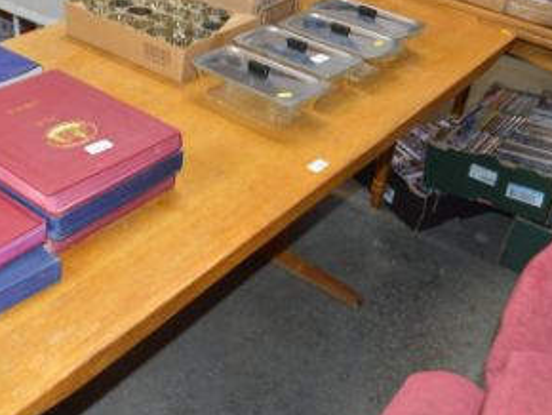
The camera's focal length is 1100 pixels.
The 3D distance between the plastic box lid located at x=303, y=54 and the clear plastic storage box located at x=259, y=86 comes to 0.18 m.
The distance from the camera to the clear plastic storage box located at x=259, y=86 is 2.12 m.
The plastic box lid located at x=303, y=54 sits deeper in the scene than point x=126, y=206, by 0.38 m.
From the viewpoint of this photo, the cardboard box located at x=147, y=42 is 2.24 m away.
The distance from the camera to the black crate of items located at x=414, y=187 is 3.06 m.
